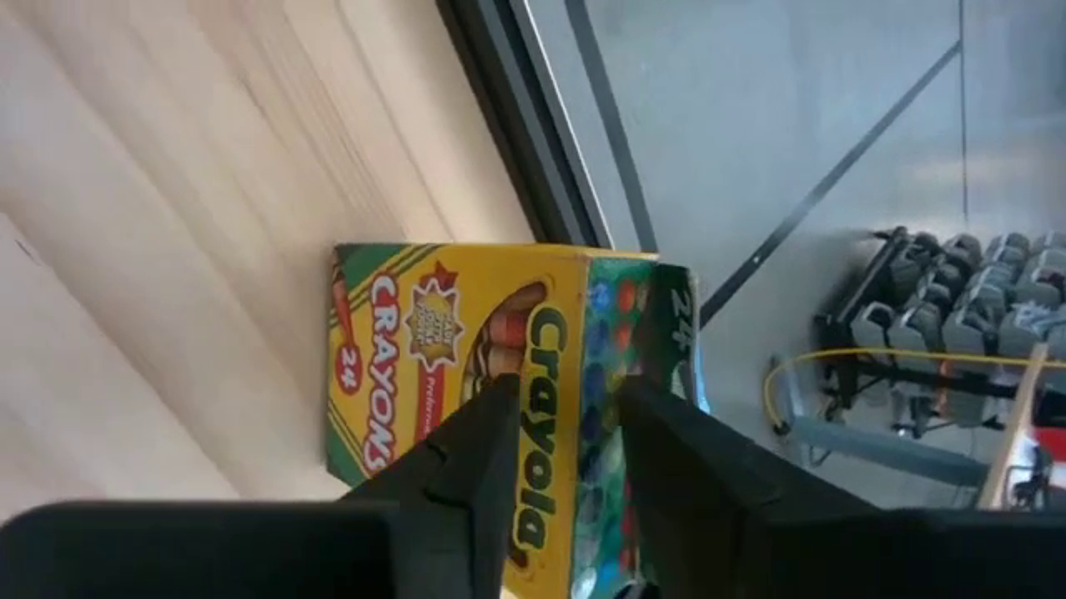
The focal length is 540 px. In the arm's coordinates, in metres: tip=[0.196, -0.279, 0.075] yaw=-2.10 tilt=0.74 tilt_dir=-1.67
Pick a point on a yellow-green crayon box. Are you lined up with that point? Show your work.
Yellow-green crayon box: at (555, 343)
Where the gripper would land if lowered vertically: (579, 395)
Gap right in the image ≈ -0.010 m
Gap up in the image ≈ 0.011 m
Image right, in the arm's axes = (cos(yaw), sin(yaw)) = (cos(-2.10), sin(-2.10)) = (-0.505, -0.863)
Image up, in the arm's axes = (-sin(yaw), cos(yaw)) = (0.863, -0.505)
Move = gap right · image right + gap up · image up = -0.010 · (-0.505, -0.863) + 0.011 · (0.863, -0.505) = (0.015, 0.003) m
New position = tip + move = (0.196, -0.279) + (0.015, 0.003) = (0.211, -0.276) m
Distance to move = √(0.015² + 0.003²) = 0.015 m
Lined up (within 0.02 m)? 0.015 < 0.02, so yes
